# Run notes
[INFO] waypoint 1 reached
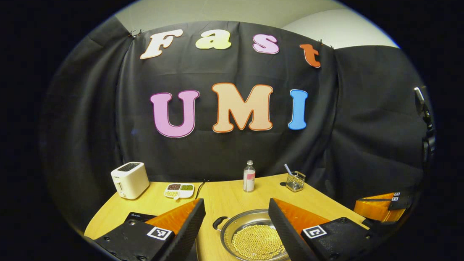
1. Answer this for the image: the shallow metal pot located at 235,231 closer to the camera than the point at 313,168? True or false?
true
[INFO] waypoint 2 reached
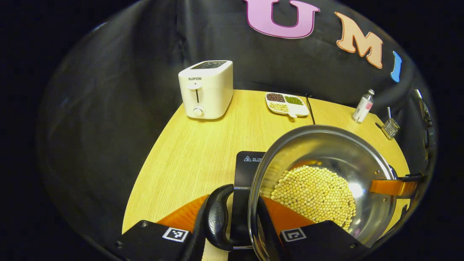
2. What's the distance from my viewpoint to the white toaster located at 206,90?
12.7 inches
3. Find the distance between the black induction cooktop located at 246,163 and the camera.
8.7 inches
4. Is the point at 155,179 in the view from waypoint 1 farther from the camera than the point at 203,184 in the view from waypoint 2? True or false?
true
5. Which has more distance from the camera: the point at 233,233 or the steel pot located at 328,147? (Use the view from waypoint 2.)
the steel pot located at 328,147
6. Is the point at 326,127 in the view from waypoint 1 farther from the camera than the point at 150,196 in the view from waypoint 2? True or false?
true
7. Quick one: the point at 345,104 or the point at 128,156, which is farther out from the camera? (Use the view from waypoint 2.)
the point at 345,104
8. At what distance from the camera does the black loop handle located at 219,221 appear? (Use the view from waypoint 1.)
12.7 inches
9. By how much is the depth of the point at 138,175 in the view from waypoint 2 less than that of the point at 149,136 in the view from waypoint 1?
17.4 inches
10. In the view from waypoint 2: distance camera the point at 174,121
16.2 inches
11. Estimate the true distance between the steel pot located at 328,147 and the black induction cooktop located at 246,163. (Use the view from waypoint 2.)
5.6 inches
